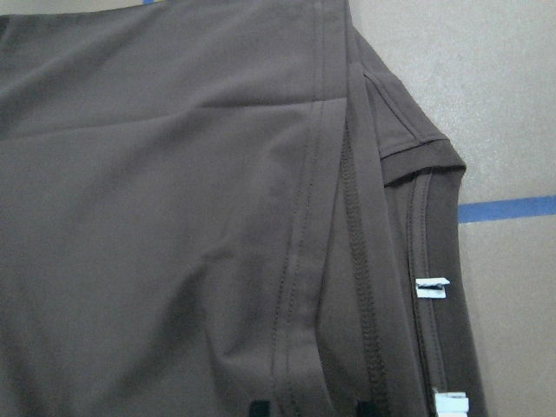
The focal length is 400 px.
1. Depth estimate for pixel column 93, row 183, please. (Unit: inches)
10.1 inches
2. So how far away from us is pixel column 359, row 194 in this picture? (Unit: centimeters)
21.5 centimeters
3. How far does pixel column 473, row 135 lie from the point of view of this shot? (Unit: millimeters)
219 millimeters
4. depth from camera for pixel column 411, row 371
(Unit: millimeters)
172 millimeters
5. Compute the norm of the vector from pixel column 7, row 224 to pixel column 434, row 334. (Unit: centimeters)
26.0 centimeters
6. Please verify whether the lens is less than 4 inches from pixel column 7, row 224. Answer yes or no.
no
